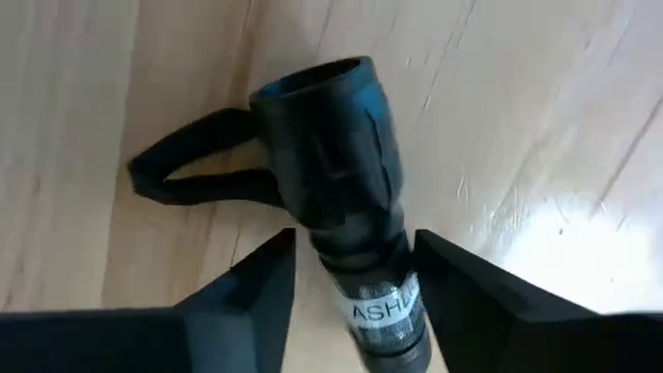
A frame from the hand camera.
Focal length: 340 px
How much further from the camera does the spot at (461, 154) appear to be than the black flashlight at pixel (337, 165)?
The distance from the camera to the spot at (461, 154) minus the distance to the black flashlight at pixel (337, 165) comes out to 47 mm.
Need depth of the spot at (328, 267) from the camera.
The distance from the camera to the spot at (328, 267) is 100 mm.
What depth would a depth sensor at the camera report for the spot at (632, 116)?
In camera coordinates, the spot at (632, 116) has a depth of 139 mm.
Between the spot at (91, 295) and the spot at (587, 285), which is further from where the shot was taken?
Of the spot at (587, 285) and the spot at (91, 295), the one farther from the camera is the spot at (587, 285).
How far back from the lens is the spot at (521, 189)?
From the lens, the spot at (521, 189) is about 139 mm away.
